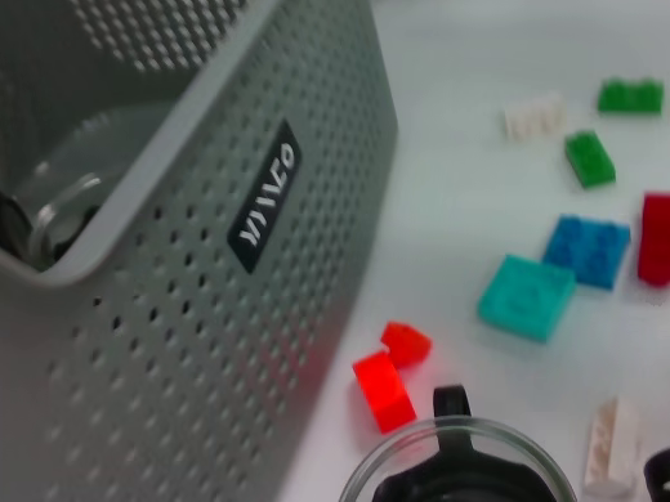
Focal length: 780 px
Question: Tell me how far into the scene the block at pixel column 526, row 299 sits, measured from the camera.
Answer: 33.4 centimeters or so.

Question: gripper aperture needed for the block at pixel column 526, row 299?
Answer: Around 3.3 centimeters, I'd say.

